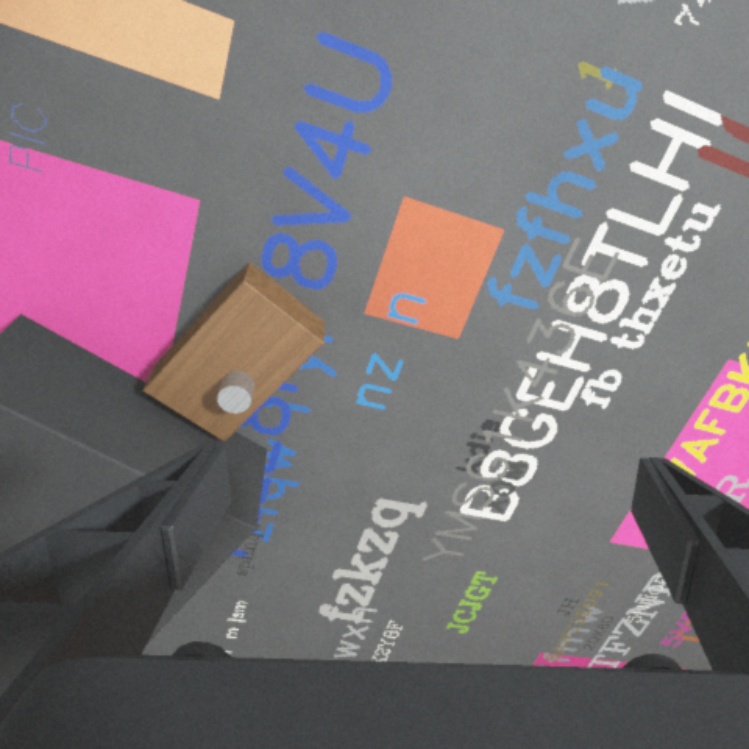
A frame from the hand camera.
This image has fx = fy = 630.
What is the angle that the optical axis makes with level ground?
59 deg
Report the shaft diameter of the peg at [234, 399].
1.3 centimetres
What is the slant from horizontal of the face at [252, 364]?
1 deg
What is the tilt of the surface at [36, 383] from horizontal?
90 deg
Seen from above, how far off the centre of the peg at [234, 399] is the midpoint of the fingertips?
8.3 centimetres
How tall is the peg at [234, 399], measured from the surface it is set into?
1.2 centimetres
